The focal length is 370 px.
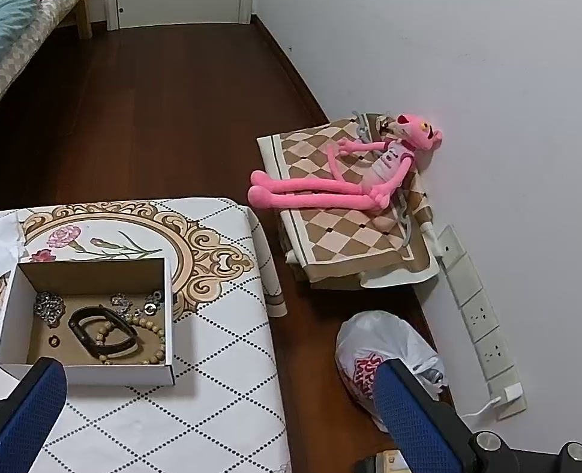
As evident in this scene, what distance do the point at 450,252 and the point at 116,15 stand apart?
2.285 m

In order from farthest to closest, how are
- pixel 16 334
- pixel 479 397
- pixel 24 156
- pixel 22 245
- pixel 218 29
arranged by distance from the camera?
pixel 218 29
pixel 24 156
pixel 479 397
pixel 22 245
pixel 16 334

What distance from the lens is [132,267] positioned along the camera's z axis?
14.56 inches

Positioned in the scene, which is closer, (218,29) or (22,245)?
(22,245)

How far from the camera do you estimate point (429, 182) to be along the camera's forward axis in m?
0.873

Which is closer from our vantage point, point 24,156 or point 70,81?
point 24,156

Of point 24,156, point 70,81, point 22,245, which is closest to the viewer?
point 22,245

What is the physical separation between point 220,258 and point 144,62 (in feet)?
5.408

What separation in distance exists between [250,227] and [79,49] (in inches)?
76.85

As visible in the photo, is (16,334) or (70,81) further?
(70,81)

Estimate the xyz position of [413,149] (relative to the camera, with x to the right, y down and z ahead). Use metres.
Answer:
(0.300, -0.207, 0.845)

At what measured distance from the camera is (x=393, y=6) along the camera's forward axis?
85.8 cm

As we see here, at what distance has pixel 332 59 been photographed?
1.290 metres

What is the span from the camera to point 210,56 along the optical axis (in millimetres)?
1794

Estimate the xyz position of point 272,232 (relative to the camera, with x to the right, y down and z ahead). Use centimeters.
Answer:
(-5.1, -1.0, 100.3)

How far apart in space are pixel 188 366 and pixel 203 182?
880mm

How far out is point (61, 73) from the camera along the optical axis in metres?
1.502

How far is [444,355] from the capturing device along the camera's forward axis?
2.730ft

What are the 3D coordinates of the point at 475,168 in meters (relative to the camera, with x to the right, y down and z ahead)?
(0.399, -0.144, 0.712)

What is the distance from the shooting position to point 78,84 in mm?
1448

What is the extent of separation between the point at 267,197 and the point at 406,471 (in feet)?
2.276

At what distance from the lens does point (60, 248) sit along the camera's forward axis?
1.392ft

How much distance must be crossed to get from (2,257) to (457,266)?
0.871 metres
